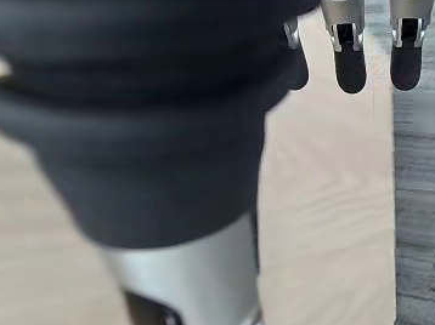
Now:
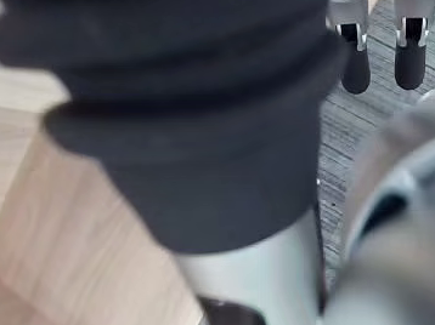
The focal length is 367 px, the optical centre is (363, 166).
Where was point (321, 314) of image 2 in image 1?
on the gripper
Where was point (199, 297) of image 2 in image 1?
on the gripper
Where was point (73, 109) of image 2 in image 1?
on the gripper
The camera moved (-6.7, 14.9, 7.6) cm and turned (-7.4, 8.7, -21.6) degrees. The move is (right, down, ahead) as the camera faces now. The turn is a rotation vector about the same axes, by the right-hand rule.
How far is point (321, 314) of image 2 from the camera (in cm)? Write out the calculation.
Same point in image 1: it moves with the camera, so can't triangulate
Depth by eye ≈ 7.1 cm
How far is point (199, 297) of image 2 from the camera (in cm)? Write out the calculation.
Same point in image 1: it moves with the camera, so can't triangulate
Depth by eye ≈ 6.3 cm
